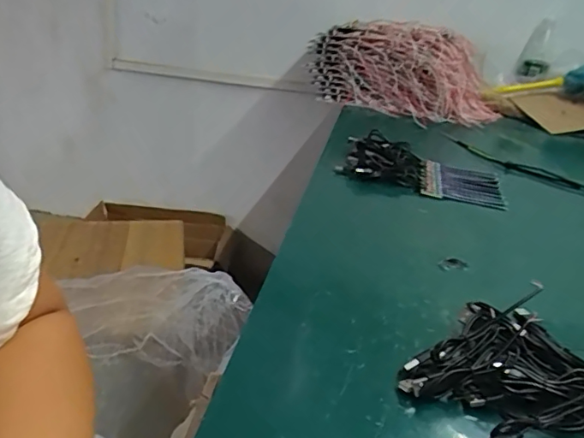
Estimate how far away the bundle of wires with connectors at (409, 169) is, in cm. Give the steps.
Opposite edges: (345, 158), (506, 204)
Real span: about 27.3 cm
Span in pixels = sqrt((506 - 345)^2 + (204 - 158)^2) = 167 px
Focal length: about 520 px
Depth = focal length * real span / span in pixels = 520 * 27.3 / 167 = 85.0 cm
